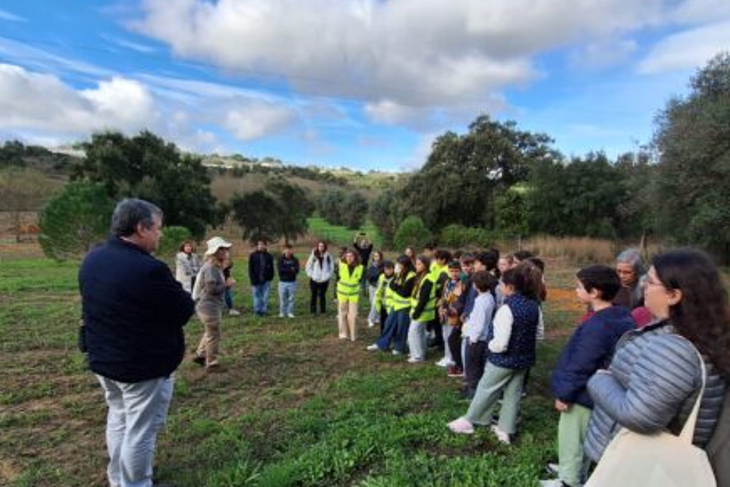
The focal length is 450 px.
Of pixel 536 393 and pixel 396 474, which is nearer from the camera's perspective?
pixel 396 474

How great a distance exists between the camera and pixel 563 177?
979 inches

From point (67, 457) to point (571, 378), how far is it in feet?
13.5

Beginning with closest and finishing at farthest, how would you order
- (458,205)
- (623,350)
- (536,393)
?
(623,350) → (536,393) → (458,205)

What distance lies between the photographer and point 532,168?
1014 inches

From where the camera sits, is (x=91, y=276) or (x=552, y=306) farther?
(x=552, y=306)

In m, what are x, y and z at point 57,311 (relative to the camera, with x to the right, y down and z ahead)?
(-6.74, 1.51, 9.72)

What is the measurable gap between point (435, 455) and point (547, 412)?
1.65m

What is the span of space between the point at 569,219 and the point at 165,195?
22666mm

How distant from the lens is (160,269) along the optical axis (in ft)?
9.18

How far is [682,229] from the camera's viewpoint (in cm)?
1801

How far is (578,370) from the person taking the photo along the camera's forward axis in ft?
9.63

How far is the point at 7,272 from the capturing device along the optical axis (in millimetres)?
16812

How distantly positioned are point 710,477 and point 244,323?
8305 millimetres

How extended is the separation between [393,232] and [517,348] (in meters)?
28.3

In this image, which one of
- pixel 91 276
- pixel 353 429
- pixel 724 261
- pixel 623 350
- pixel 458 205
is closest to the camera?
pixel 623 350

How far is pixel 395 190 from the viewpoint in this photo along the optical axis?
31.8 m

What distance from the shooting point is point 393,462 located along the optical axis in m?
3.47

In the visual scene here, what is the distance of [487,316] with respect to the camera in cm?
464

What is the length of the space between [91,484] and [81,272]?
5.69ft

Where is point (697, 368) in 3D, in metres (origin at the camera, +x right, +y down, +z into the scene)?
(1.25, 0.47, 1.68)

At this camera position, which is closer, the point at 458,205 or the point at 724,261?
the point at 724,261

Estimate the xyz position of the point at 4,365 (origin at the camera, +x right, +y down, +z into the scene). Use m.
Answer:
(-5.09, 1.72, 6.20)
